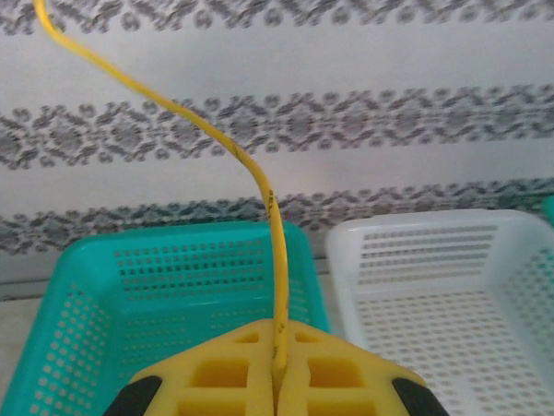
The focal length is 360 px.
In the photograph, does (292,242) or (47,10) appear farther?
(292,242)

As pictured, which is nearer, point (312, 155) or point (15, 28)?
point (15, 28)

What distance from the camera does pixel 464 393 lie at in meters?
0.38

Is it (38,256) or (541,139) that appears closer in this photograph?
(541,139)

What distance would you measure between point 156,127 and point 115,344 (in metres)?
0.25

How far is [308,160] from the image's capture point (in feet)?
1.38

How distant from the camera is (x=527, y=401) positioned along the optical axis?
1.220ft

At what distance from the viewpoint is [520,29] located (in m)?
0.34

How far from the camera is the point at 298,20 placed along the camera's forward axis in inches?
12.36

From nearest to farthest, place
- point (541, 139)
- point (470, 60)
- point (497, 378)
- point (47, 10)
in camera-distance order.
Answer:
point (47, 10)
point (470, 60)
point (497, 378)
point (541, 139)

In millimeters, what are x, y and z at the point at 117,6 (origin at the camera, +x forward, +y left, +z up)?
(288, 129, 163)

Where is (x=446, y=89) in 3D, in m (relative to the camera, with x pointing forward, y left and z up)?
(0.378, -0.177, 0.123)

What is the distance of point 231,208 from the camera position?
456mm

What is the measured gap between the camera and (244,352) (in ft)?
0.24

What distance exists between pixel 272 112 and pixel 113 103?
154mm

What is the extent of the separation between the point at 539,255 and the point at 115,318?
49.7 cm

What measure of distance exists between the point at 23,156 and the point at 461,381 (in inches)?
20.35

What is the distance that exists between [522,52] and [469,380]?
0.34 meters

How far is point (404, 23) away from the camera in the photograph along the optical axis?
327 mm

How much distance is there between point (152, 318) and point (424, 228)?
338 millimetres

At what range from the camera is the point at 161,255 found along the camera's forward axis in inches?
16.12

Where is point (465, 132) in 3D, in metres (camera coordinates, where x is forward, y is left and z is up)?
(0.418, -0.217, 0.087)

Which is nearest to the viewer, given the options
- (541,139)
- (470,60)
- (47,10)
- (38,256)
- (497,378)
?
(47,10)
